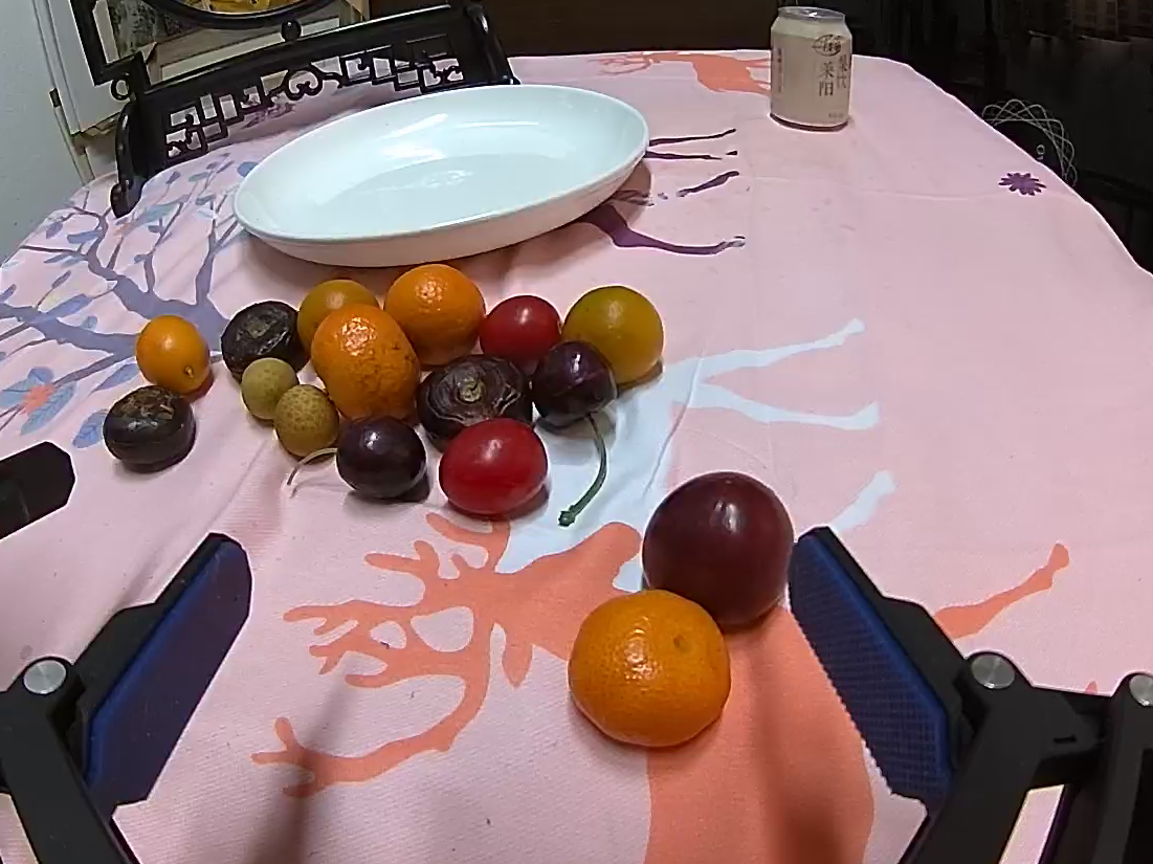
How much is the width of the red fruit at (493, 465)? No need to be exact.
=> 3 cm.
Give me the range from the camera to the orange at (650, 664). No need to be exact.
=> 13 cm.
